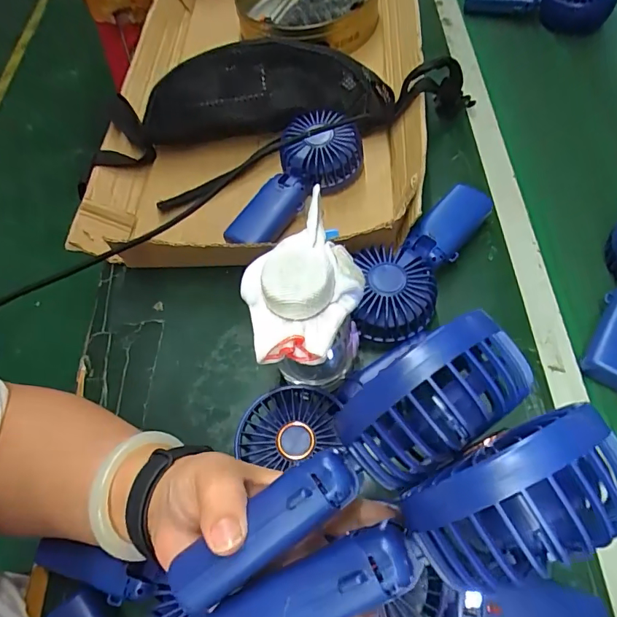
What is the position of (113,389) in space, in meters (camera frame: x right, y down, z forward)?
(-0.176, 0.073, 0.405)

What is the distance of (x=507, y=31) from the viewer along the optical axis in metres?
0.62

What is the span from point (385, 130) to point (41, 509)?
0.48 meters

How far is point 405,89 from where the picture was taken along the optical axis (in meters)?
0.49

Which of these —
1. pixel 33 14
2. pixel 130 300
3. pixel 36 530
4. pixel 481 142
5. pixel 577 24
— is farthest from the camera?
pixel 33 14

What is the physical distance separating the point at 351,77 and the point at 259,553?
46.7cm

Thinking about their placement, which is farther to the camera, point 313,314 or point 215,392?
point 215,392

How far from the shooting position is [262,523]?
19.4cm

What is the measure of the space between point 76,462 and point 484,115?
536mm

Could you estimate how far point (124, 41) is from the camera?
1096mm

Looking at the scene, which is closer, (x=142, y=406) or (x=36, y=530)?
(x=36, y=530)

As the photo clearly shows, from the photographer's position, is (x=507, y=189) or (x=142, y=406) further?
(x=507, y=189)

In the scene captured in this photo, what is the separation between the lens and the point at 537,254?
429mm

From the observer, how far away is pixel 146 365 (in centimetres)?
40.8

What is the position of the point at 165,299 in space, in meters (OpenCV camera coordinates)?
(-0.142, -0.009, 0.443)

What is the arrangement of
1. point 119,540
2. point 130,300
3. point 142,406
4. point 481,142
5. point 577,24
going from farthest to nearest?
1. point 577,24
2. point 481,142
3. point 130,300
4. point 142,406
5. point 119,540

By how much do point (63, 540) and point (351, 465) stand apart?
0.23 m

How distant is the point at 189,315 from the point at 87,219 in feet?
0.48

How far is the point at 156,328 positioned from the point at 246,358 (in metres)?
0.10

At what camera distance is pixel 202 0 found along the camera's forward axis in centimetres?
64.2

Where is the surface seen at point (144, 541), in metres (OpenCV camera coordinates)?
(-0.095, 0.136, 0.261)

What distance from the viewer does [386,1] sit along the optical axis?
0.63 meters

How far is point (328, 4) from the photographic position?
22.94 inches
